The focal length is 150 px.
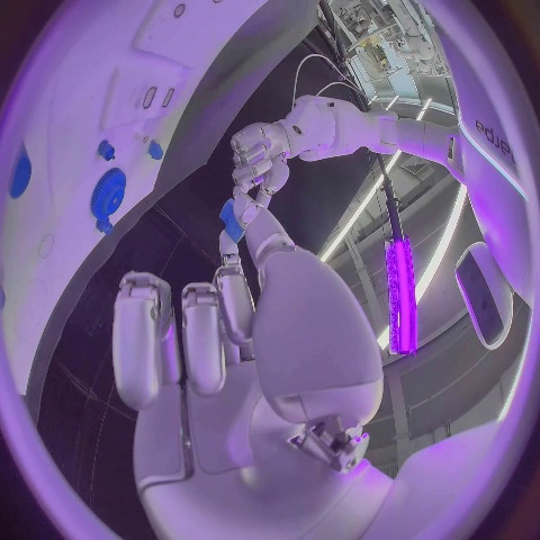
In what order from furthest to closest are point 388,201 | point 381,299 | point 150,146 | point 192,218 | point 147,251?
point 381,299
point 192,218
point 147,251
point 388,201
point 150,146

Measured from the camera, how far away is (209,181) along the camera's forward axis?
30.51 inches

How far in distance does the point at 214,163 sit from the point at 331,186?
0.899 metres

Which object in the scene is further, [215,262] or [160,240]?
[215,262]

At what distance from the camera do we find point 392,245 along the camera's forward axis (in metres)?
0.504

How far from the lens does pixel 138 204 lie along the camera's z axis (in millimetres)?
252

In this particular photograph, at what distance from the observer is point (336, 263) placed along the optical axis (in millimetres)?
2956

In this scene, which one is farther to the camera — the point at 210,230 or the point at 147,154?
the point at 210,230

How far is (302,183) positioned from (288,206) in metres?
0.166

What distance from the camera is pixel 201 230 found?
2.873ft

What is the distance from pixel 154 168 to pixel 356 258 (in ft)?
9.340

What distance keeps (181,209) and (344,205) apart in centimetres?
131.5

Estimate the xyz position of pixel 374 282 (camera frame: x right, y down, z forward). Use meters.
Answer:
(2.033, 0.204, 2.404)

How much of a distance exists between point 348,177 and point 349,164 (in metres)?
0.089

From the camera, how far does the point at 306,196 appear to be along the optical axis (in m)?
1.058

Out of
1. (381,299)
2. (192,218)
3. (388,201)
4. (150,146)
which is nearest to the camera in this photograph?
(150,146)

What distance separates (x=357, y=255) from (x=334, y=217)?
1550mm

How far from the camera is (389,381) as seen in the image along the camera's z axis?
1231 millimetres

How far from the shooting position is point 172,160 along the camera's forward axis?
11.37 inches

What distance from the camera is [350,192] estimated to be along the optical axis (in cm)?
119.6

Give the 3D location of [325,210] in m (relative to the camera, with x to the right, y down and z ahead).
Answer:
(0.508, -0.394, 1.181)

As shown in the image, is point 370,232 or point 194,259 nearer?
point 194,259

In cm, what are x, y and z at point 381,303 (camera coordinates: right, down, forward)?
(214.0, 49.8, 227.3)
